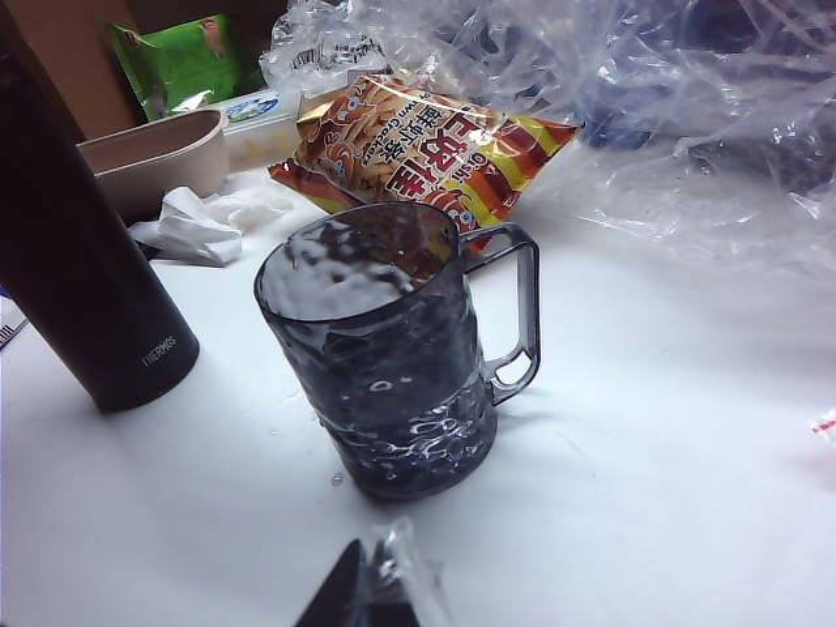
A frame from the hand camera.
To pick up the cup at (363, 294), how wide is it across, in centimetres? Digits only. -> 9.9
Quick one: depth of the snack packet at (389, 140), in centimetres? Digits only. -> 36.8
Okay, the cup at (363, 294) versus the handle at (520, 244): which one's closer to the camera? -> handle
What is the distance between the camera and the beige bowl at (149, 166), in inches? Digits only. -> 19.1
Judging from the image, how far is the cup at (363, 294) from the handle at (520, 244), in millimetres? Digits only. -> 79
